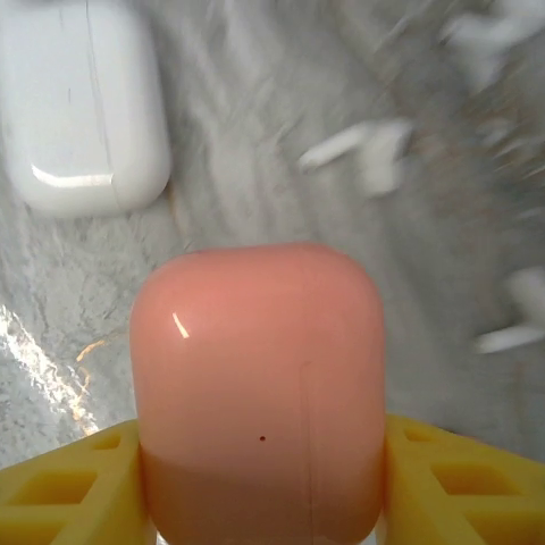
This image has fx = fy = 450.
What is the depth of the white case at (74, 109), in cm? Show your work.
Real size ~ 4.4 cm
Endpoints: (0, 120), (161, 97)
Size in the image = sqrt((161 - 0)**2 + (120 - 97)**2) = 163 px
Distance from the camera = focal length * real size / size in the image = 450 * 4.4 / 163 = 12.1 cm
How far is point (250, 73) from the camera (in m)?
0.140
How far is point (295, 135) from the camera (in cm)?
14.2
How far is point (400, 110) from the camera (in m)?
0.144
